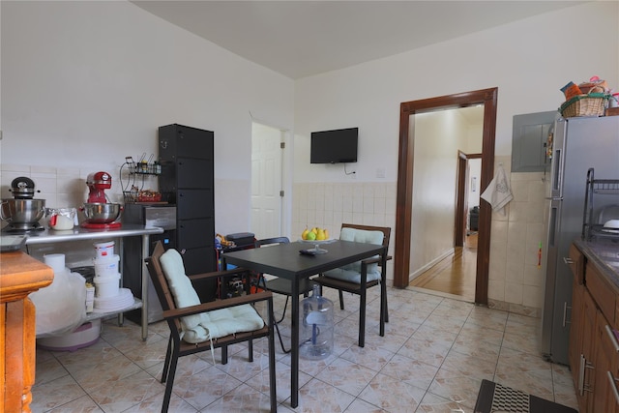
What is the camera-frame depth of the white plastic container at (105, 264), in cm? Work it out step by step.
Edges: (94, 265), (119, 265)
Physical size parallel to the image plane ≈ 18.3 cm
Size in pixels = 119 - 94 = 25 px
Focal length ≈ 310 px
Depth = focal length · physical size / size in pixels = 310 · 18.3 / 25 = 226.9 cm
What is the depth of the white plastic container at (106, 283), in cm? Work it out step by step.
Edges: (94, 283), (119, 283)
Physical size parallel to the image plane ≈ 18.9 cm
Size in pixels = 119 - 94 = 25 px
Depth = focal length · physical size / size in pixels = 310 · 18.9 / 25 = 234.4 cm
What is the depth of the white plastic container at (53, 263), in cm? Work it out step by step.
Edges: (44, 262), (65, 262)
Physical size parallel to the image plane ≈ 14.3 cm
Size in pixels = 65 - 44 = 21 px
Depth = focal length · physical size / size in pixels = 310 · 14.3 / 21 = 211.1 cm
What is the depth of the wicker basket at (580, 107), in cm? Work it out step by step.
Edges: (558, 108), (606, 105)
Physical size parallel to the image plane ≈ 30.8 cm
Size in pixels = √((606 - 558)² + (108 - 105)²) = 48 px
Depth = focal length · physical size / size in pixels = 310 · 30.8 / 48 = 198.9 cm
